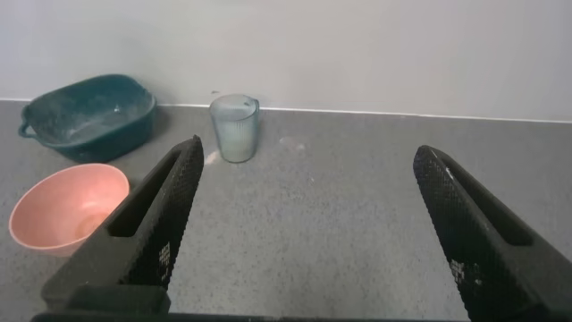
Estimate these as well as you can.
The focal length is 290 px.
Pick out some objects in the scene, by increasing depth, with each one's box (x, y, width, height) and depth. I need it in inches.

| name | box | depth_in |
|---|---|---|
| pink bowl | [9, 164, 121, 93] | 16.9 |
| clear glass cup | [209, 94, 50, 69] | 22.2 |
| dark teal plastic basin | [19, 75, 137, 88] | 24.2 |

